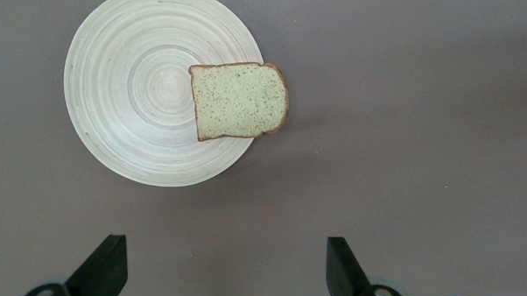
**Question:** Dragging the plate at x=133, y=50 to the right in the image: toward the centre or away from the centre?
**Answer:** Toward the centre.

**Question:** Would lifting the plate at x=133, y=50 straight up in the picture leave it on the left side of the image?
**Answer:** Yes.

